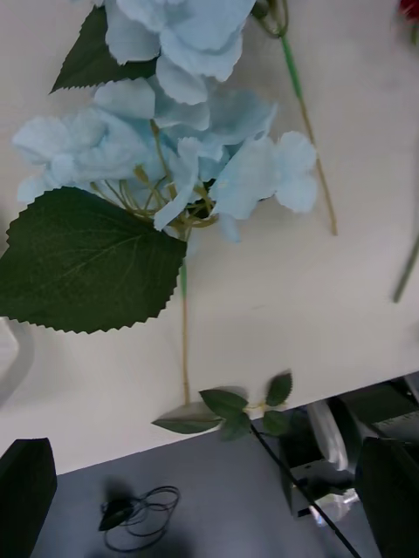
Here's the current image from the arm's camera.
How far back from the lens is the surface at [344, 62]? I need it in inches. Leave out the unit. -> 9.5
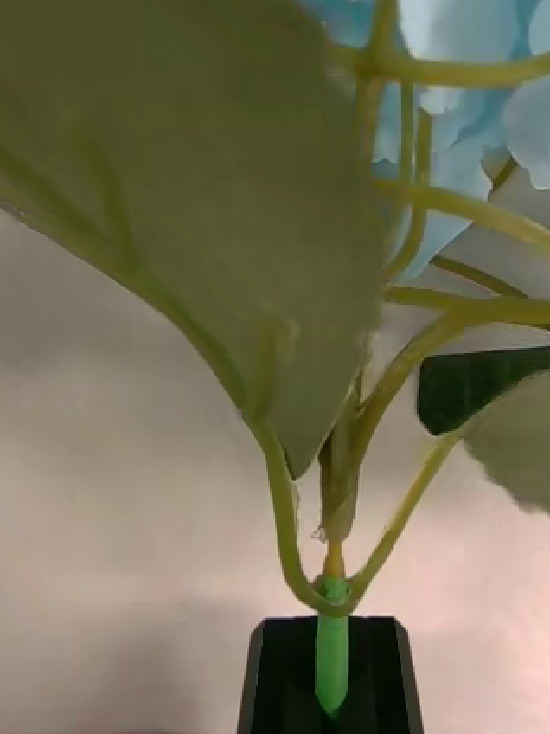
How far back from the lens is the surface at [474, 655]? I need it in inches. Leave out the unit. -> 5.4
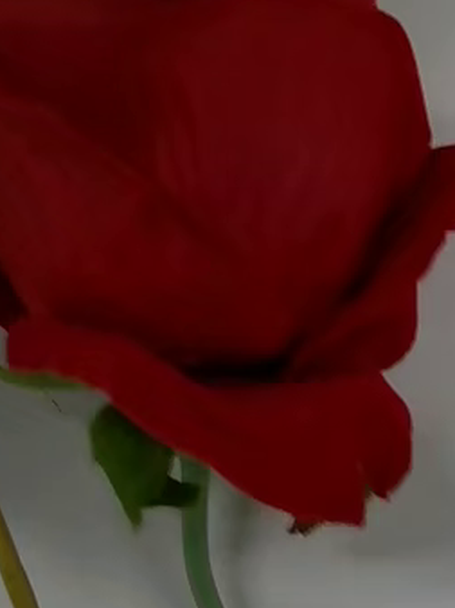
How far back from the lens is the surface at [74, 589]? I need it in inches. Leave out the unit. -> 5.4
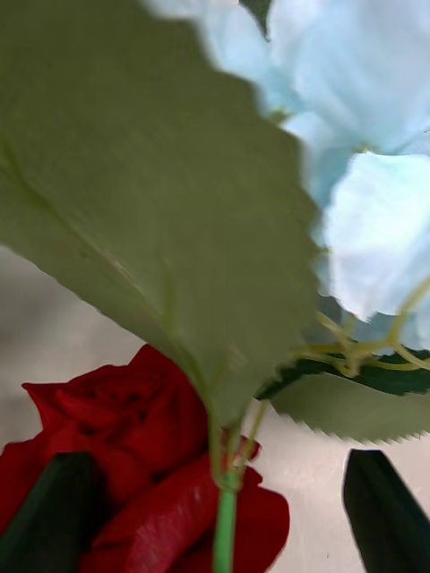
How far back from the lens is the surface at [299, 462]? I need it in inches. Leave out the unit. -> 5.8
